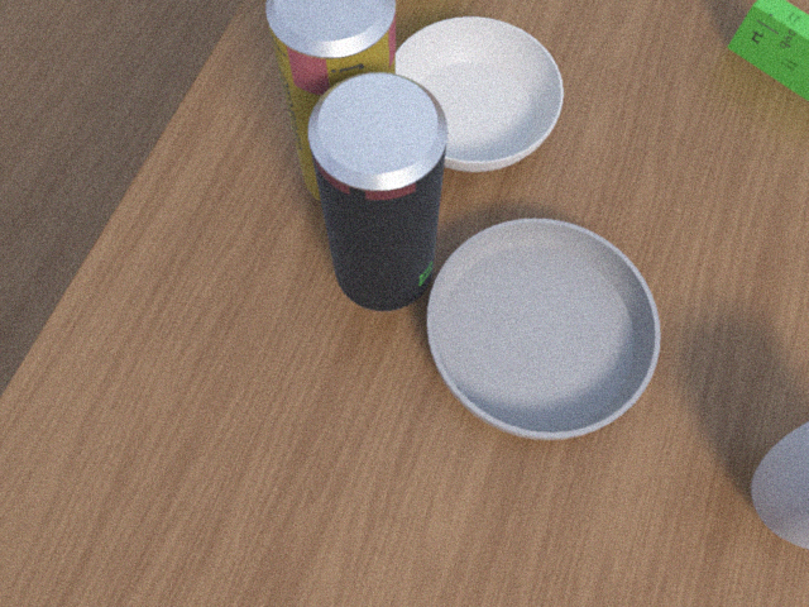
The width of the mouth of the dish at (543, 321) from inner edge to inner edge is 4.4 inches.
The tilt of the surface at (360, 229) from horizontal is 90°.
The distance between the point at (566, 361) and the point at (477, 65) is 7.4 inches.
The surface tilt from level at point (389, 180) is 44°.
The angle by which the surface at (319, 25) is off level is 0°.
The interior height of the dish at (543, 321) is 0.7 inches.
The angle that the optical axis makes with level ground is 69°.
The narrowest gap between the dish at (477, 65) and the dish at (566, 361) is 1.3 inches.
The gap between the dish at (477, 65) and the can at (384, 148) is 1.3 inches.
